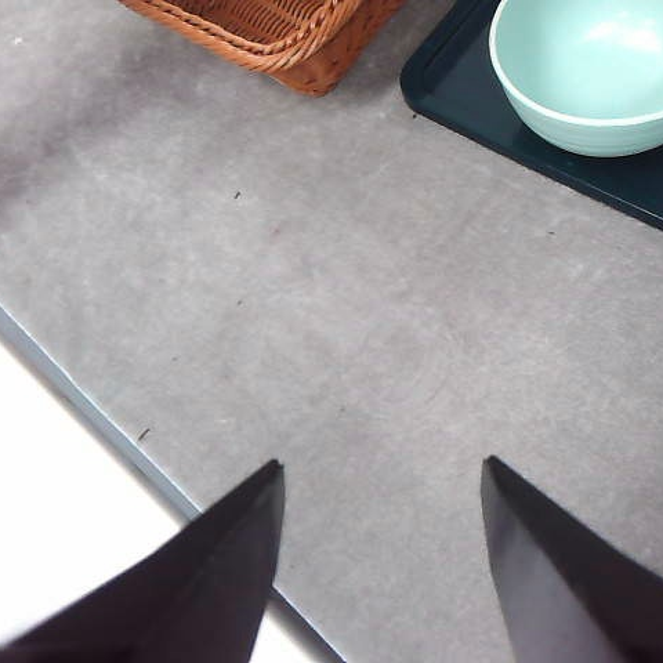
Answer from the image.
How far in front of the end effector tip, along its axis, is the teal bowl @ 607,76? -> 0.271 metres
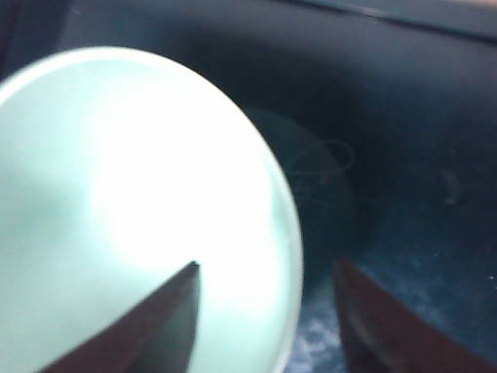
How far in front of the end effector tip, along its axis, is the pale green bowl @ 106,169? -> 0.053 metres
